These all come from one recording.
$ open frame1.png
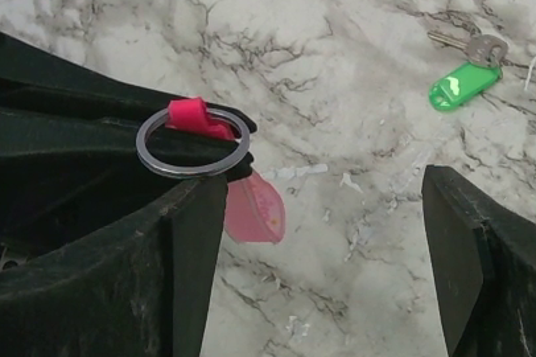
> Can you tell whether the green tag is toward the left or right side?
right
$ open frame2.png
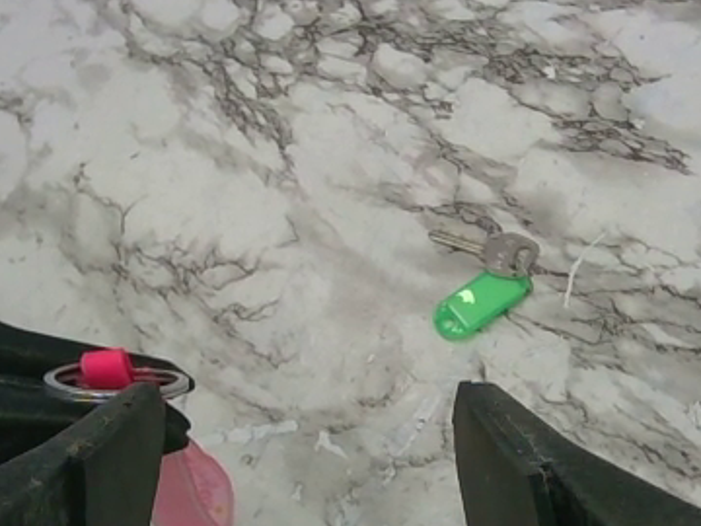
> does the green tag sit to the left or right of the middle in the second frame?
right
